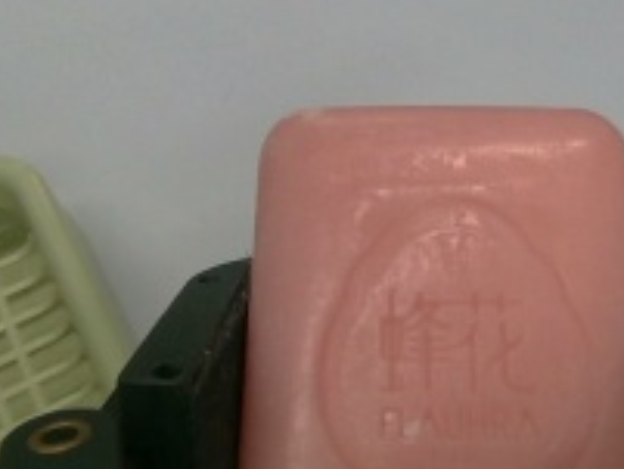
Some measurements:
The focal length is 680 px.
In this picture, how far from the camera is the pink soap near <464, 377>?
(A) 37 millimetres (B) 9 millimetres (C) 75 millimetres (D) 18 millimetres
(C)
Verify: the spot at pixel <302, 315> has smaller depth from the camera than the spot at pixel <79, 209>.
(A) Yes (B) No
(A)
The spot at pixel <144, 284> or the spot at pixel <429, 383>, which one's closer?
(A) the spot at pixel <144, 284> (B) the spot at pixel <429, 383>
(B)
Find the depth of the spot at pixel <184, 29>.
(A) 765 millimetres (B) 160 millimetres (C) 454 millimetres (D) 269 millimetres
(D)
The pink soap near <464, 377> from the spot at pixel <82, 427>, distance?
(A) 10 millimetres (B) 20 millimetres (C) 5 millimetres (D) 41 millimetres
(D)
